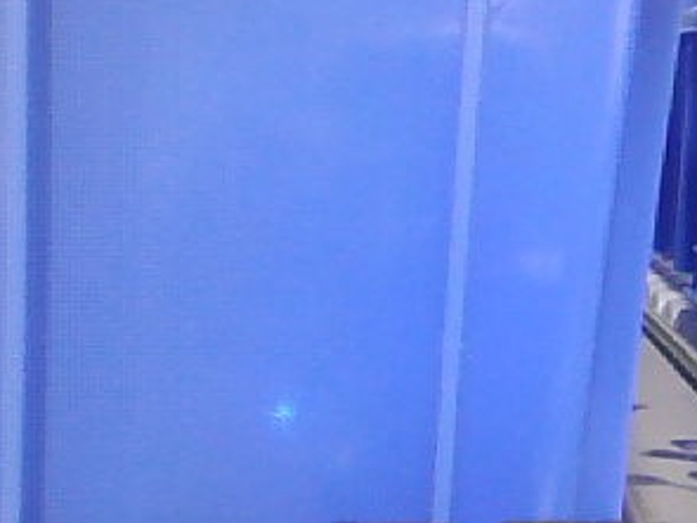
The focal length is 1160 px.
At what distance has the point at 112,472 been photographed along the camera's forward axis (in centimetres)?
21.2

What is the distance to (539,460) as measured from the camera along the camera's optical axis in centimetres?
21.4

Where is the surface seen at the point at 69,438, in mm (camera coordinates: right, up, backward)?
(-48, -31, -210)

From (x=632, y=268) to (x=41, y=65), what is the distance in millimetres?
109

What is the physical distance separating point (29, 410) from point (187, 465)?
28mm

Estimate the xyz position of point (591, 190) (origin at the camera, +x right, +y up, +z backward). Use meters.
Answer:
(0.043, 0.012, -0.201)

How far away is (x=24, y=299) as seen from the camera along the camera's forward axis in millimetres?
204

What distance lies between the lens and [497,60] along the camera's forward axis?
19.5 centimetres

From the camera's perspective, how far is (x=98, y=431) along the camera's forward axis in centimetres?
21.0

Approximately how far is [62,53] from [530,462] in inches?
4.27

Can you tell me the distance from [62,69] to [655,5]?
101mm

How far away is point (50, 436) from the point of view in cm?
21.0

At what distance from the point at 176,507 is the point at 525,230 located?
0.080 meters

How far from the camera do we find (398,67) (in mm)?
194

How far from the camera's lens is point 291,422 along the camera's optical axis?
209 mm

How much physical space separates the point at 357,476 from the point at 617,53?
87 mm

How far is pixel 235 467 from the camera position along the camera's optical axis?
0.211 meters

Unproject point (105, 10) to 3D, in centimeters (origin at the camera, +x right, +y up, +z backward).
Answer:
(-4.0, 4.1, -19.9)
